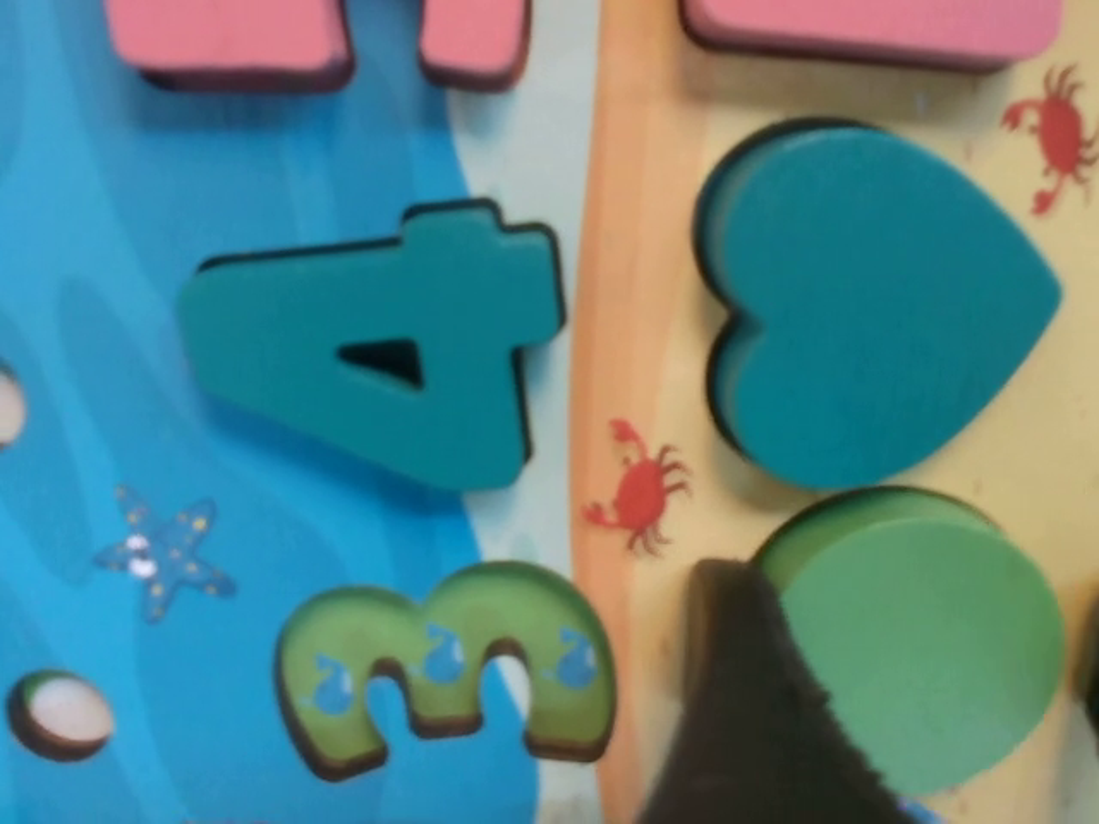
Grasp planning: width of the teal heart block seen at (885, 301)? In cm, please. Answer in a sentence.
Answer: The span of the teal heart block seen at (885, 301) from edge to edge is 3.6cm.
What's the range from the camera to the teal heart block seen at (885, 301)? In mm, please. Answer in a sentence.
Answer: Relative to the camera, the teal heart block seen at (885, 301) sits at a depth of 102mm.
